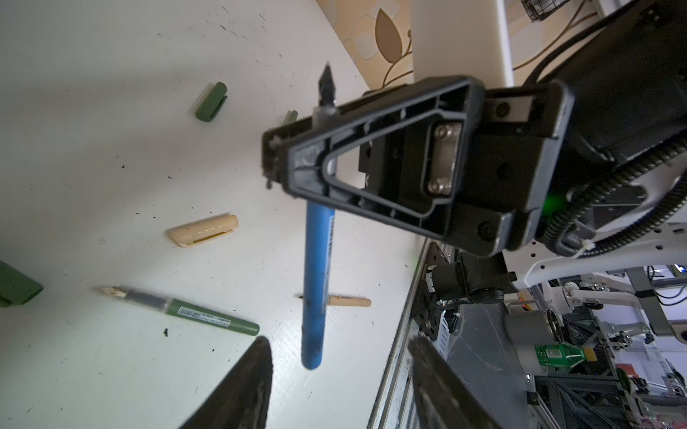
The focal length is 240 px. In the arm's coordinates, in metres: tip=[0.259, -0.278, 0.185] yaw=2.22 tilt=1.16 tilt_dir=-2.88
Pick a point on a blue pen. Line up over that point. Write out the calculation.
Blue pen: pixel (316, 281)
Where the gripper would land: (208, 363)
Gap right in the image ≈ -0.012 m (measured parallel to the ground, though from here the point appears right of the landing spot)
Gap up in the image ≈ 0.024 m
Image right, in the arm's axes = (cos(yaw), sin(yaw)) = (cos(2.22), sin(2.22)) = (-0.605, 0.797)
Image up, in the arm's axes = (-sin(yaw), cos(yaw)) = (-0.797, -0.605)
Move = gap right * image right + gap up * image up = -0.012 * (-0.605, 0.797) + 0.024 * (-0.797, -0.605) = (-0.012, -0.024) m
New position = tip + move = (0.259, -0.278) + (-0.012, -0.024) = (0.247, -0.302) m
Distance to move = sqrt((-0.012)^2 + (-0.024)^2) = 0.027 m
Lined up to begin with (within 0.02 m)? 0.027 >= 0.02, so no
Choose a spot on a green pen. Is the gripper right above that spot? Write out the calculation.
Green pen: pixel (194, 311)
Where the gripper would land: (208, 363)
Gap right in the image ≈ -0.024 m
Gap up in the image ≈ 0.035 m
Image right, in the arm's axes = (cos(yaw), sin(yaw)) = (cos(2.22), sin(2.22)) = (-0.605, 0.797)
Image up, in the arm's axes = (-sin(yaw), cos(yaw)) = (-0.797, -0.605)
Move = gap right * image right + gap up * image up = -0.024 * (-0.605, 0.797) + 0.035 * (-0.797, -0.605) = (-0.013, -0.040) m
New position = tip + move = (0.259, -0.278) + (-0.013, -0.040) = (0.246, -0.318) m
Distance to move = sqrt((-0.013)^2 + (-0.040)^2) = 0.042 m
Lined up (within 0.02 m)? 0.042 >= 0.02, so no
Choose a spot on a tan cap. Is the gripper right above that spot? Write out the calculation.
Tan cap: pixel (202, 230)
Where the gripper would land: (208, 363)
Gap right in the image ≈ -0.037 m
Gap up in the image ≈ 0.101 m
Image right, in the arm's axes = (cos(yaw), sin(yaw)) = (cos(2.22), sin(2.22)) = (-0.605, 0.797)
Image up, in the arm's axes = (-sin(yaw), cos(yaw)) = (-0.797, -0.605)
Move = gap right * image right + gap up * image up = -0.037 * (-0.605, 0.797) + 0.101 * (-0.797, -0.605) = (-0.058, -0.091) m
New position = tip + move = (0.259, -0.278) + (-0.058, -0.091) = (0.201, -0.369) m
Distance to move = sqrt((-0.058)^2 + (-0.091)^2) = 0.108 m
Lined up (within 0.02 m)? 0.108 >= 0.02, so no
